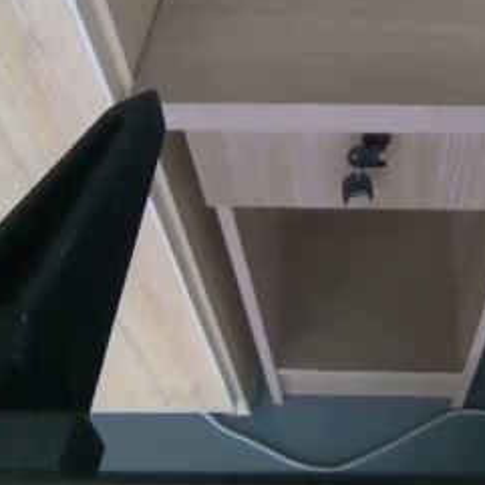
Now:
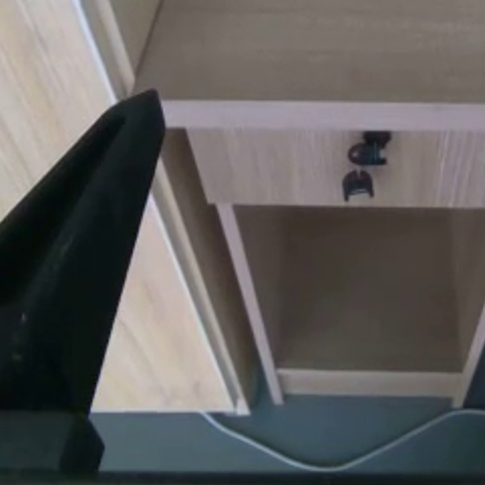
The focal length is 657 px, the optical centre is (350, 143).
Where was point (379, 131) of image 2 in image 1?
[378, 134]
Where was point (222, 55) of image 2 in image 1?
[221, 57]
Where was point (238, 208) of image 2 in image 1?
[237, 210]
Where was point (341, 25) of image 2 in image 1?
[340, 26]
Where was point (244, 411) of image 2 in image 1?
[244, 411]
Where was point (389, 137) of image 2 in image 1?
[389, 140]
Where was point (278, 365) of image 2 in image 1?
[278, 366]
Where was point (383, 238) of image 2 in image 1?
[383, 238]
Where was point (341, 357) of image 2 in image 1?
[341, 357]
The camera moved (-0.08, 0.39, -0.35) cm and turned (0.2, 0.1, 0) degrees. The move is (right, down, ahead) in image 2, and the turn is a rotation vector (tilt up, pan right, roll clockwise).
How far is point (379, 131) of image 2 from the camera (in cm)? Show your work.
In image 1: (378, 134)
Lens distortion: small
With the camera's turn undone = (378, 134) rotated by (-0.2, -0.1, 0) degrees = (377, 136)
Disparity in y = 136 - 131 = 5 px, too small to triangulate
Estimated depth ~ 48.8 cm
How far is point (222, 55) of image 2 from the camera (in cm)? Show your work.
In image 1: (221, 57)
Lens distortion: small
With the camera's turn undone = (221, 57) rotated by (-0.2, -0.1, 0) degrees = (220, 59)
Disparity in y = 59 - 55 = 4 px, too small to triangulate
Estimated depth ~ 48.6 cm
